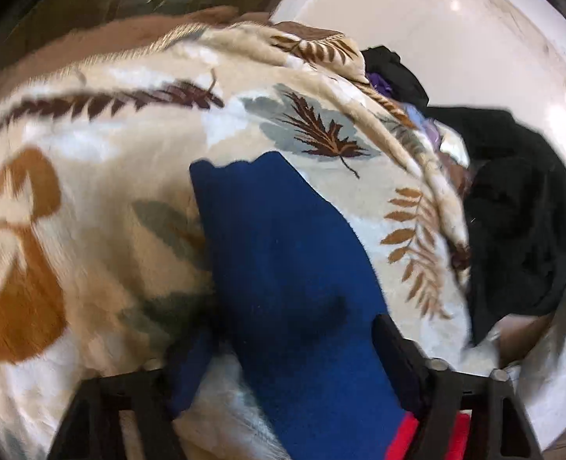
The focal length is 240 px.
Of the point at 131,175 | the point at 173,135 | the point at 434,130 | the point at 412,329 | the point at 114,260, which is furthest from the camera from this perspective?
the point at 434,130

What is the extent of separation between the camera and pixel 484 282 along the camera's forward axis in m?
0.246

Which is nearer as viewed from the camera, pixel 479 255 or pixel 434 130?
pixel 479 255

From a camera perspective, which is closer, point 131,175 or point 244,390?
point 244,390

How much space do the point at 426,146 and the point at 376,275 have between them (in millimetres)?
228

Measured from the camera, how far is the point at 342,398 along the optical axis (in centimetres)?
10.0

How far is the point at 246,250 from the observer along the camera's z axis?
118mm

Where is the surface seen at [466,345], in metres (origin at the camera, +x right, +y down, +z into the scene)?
(0.239, 0.144, 0.216)

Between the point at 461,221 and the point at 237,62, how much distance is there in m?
0.325

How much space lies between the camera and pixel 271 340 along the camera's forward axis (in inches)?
4.13

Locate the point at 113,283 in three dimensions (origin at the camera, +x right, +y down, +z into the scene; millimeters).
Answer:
(-74, 21, 84)

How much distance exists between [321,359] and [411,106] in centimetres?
43.3

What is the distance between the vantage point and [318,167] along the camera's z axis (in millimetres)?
187

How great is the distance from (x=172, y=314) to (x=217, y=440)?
61mm

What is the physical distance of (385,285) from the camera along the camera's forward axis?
165 mm

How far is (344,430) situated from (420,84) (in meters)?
0.689

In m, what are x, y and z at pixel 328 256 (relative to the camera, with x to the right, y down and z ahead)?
(0.026, 0.015, 0.135)

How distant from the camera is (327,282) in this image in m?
0.126

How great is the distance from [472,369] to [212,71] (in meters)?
0.468

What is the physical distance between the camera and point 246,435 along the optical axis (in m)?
0.077

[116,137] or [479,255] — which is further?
[479,255]

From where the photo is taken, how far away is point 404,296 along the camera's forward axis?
173 mm

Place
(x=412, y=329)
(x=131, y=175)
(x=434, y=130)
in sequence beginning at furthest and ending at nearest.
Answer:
(x=434, y=130)
(x=412, y=329)
(x=131, y=175)
